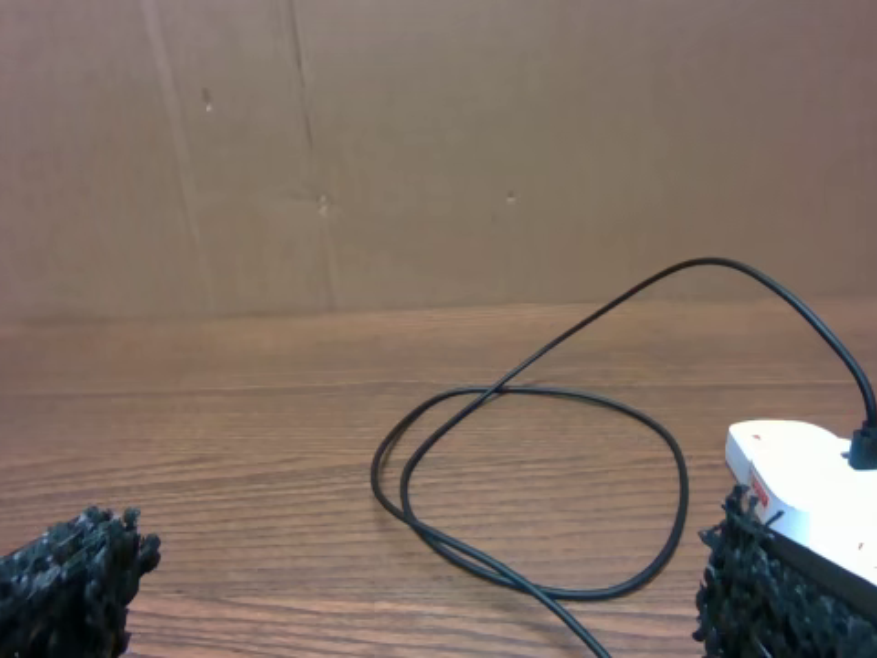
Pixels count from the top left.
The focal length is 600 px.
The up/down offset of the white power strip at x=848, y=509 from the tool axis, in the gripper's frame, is 11.6cm down.
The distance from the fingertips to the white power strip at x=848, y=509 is 26.4cm.
